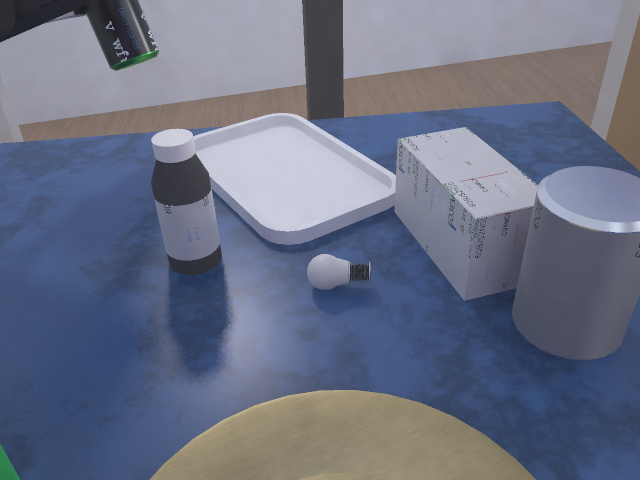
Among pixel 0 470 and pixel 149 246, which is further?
pixel 149 246

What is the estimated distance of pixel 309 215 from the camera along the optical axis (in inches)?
21.44

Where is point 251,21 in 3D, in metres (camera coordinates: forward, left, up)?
(3.096, 0.357, 1.138)

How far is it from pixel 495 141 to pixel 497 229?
275mm

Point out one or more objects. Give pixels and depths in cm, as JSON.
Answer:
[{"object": "tray", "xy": [292, 177], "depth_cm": 60.3}, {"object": "bottle", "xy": [184, 204], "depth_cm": 44.5}]

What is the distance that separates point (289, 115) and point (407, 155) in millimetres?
247

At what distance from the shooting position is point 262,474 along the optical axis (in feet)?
1.069

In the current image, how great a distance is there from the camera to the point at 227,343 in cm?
41.9

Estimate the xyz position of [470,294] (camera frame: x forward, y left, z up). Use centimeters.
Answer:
(44.4, -11.2, -4.1)

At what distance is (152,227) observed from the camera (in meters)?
0.542

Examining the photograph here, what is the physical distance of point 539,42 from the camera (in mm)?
3669

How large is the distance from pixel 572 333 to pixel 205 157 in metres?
0.418

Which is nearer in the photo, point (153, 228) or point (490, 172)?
point (490, 172)

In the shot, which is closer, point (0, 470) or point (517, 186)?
point (0, 470)

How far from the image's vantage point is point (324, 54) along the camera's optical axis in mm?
1686

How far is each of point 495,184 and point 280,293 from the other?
0.595 feet

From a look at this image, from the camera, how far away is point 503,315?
433 mm

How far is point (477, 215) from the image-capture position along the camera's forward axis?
40.6 cm
